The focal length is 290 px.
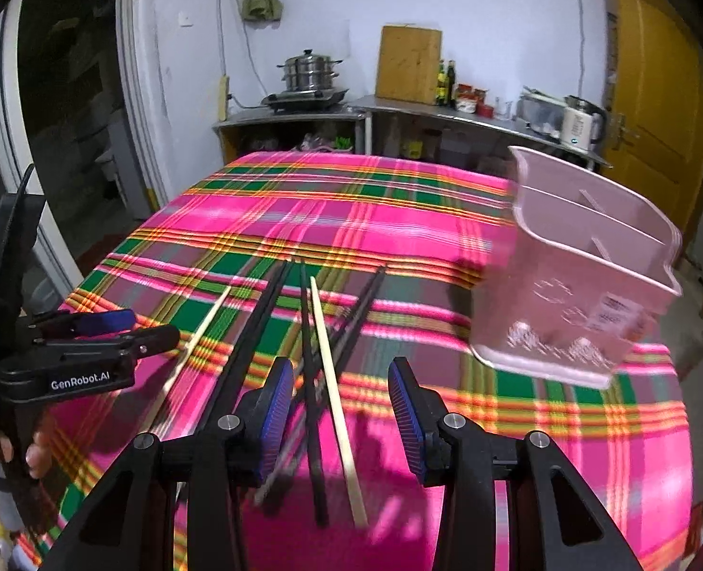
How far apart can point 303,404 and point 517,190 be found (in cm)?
19.4

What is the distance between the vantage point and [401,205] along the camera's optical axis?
382 millimetres

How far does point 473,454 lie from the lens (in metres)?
0.06

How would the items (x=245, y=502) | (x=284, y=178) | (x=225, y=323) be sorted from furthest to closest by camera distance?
(x=284, y=178), (x=225, y=323), (x=245, y=502)

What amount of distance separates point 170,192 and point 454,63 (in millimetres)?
1530

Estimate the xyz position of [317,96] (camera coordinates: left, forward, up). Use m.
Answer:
(0.137, 1.065, 0.811)

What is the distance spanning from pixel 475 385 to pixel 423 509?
94 millimetres

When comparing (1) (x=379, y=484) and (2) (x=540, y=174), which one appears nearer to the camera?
(1) (x=379, y=484)

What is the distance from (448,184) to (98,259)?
2.20 metres

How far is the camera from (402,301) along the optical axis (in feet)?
0.82

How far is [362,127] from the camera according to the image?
1.10 meters

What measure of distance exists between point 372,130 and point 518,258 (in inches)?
47.23

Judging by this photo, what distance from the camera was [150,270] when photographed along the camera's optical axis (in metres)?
0.29

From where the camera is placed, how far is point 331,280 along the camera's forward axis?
27.2cm

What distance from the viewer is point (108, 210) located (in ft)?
6.79

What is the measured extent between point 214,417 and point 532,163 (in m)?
0.30

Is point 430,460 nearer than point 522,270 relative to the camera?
Yes

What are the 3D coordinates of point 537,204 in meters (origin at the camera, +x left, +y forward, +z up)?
(-0.123, 0.160, 0.054)

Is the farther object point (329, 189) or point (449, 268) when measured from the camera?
point (329, 189)

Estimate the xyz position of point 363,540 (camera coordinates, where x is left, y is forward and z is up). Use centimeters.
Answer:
(-0.9, 11.5, -13.9)

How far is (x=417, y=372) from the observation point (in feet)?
0.65

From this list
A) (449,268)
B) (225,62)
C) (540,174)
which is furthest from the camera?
(225,62)

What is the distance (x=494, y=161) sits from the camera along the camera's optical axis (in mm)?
1309
